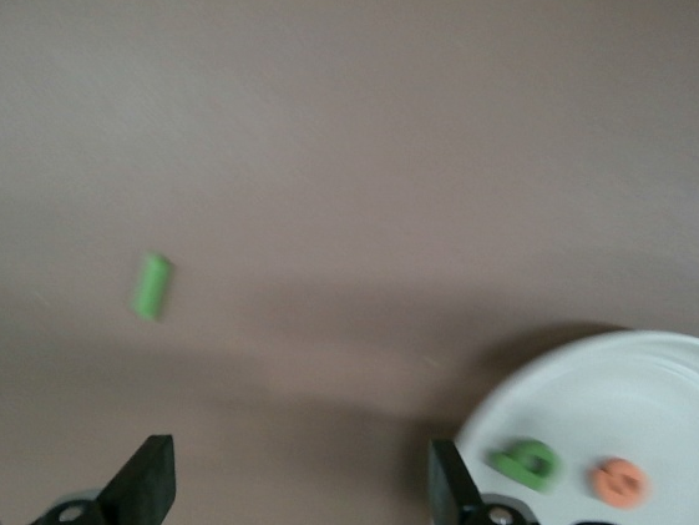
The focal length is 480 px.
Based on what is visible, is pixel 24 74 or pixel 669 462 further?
pixel 669 462

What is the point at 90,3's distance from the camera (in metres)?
0.233

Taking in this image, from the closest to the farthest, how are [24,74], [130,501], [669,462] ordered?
[130,501] → [24,74] → [669,462]

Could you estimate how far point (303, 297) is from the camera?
9.88 inches

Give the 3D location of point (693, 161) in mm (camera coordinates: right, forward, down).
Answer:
(176, 252, -52)

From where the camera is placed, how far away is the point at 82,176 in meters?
0.241

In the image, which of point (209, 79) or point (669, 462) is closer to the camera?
point (209, 79)

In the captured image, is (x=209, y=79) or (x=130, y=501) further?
(x=209, y=79)

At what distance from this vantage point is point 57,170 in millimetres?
240

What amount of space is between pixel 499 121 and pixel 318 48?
9.7 centimetres

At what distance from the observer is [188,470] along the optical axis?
25.8cm

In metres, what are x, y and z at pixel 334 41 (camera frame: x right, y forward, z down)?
(-0.008, 0.239, -0.108)

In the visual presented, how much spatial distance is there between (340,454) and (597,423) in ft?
0.453

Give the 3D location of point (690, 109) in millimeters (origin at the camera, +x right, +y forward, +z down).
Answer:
(173, 249, -78)

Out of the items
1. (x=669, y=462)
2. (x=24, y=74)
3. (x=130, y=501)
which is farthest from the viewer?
(x=669, y=462)

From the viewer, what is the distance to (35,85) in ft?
0.773

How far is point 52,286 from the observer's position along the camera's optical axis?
245mm

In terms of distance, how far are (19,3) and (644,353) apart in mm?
355

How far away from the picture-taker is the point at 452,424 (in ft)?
0.855

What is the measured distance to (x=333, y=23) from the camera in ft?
0.783

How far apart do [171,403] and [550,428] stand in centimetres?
20.3

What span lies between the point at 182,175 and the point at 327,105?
8.1 centimetres
